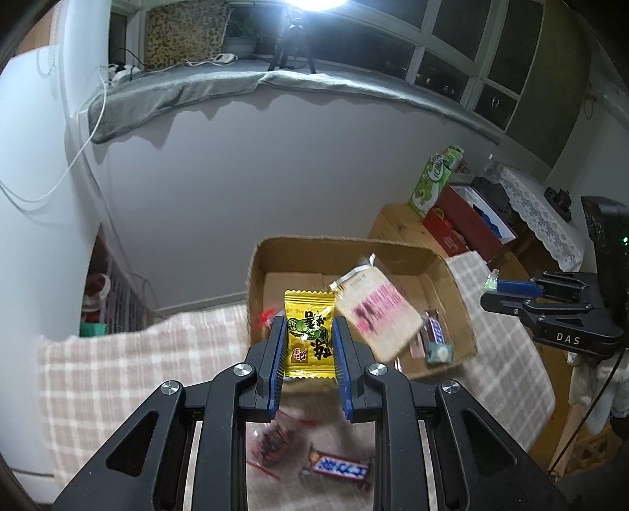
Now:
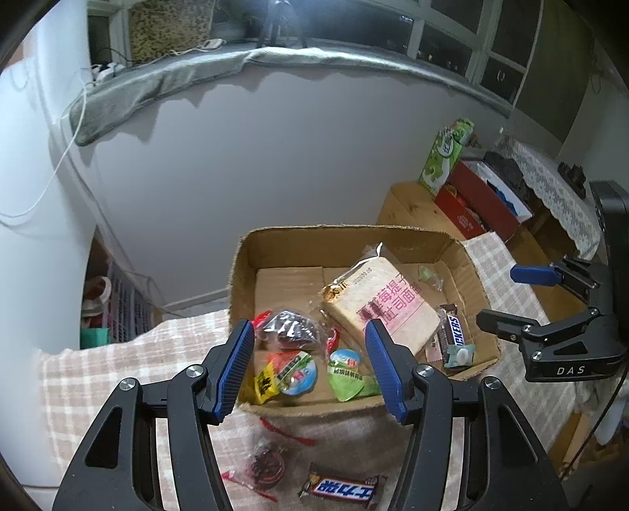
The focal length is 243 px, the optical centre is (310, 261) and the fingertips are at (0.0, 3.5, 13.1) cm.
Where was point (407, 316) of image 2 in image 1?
[394, 316]
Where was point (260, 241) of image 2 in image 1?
[271, 248]
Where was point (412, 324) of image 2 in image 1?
[399, 323]
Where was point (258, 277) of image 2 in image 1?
[266, 279]
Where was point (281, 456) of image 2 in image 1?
[286, 434]
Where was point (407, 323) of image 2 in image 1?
[395, 322]
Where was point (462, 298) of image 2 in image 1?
[443, 305]
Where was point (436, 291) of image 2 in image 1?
[420, 298]
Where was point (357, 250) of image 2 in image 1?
[353, 259]
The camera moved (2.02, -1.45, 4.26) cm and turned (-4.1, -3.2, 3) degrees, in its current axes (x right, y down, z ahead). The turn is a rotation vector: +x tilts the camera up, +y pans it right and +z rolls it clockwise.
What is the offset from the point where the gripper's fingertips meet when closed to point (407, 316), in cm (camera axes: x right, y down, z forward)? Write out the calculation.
Same point in image 1: (394, 316)
Lens distortion: small
Without the rotation = (394, 316) rotated by (4.1, 3.2, -3) degrees = (411, 294)
Shift in y = 294 - 316 = -22 px
Pixels from centre = 294 - 261 = 33 px
Depth = (focal length * move down - pixels from centre * move ahead) / shift = (243 * (-1.45) - 33 * 4.26) / (-22) = (-352.35 - 140.58) / (-22) = -492.93 / (-22) = 22.4 cm
Right of the camera: about 9.6 cm
Down from the camera: about 5.5 cm
Offset = (right, down, depth) - fingertips = (9.6, 5.5, 22.4) - (0.0, 3.5, 13.1) = (9.6, 2.0, 9.3) cm
Would the fingertips close on that exact spot? no
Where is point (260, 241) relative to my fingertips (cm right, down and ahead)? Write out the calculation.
Same point in image 1: (271, 248)
Lens distortion: small
Without the rotation = (271, 248) rotated by (4.1, 3.2, -3) degrees = (284, 232)
Shift in x = 284 - 260 = 24 px
Pixels from centre = 284 - 310 = -26 px
Depth = (focal length * move right - pixels from centre * move ahead) / shift = (243 * 2.02 - (-26) * 4.26) / 24 = (490.86 - (-110.76)) / 24 = 601.62 / 24 = 25.1 cm
Right of the camera = (x - centre x) * depth / focal length = (260 - 310) * 25.1 / 243 = -5.2 cm
Down from the camera = (y - centre y) * depth / focal length = (241 - 261) * 25.1 / 243 = -2.1 cm
Offset = (right, down, depth) - fingertips = (-5.2, -2.1, 25.1) - (0.0, 3.5, 13.1) = (-5.2, -5.6, 12.0) cm
Would the fingertips close on that exact spot? no
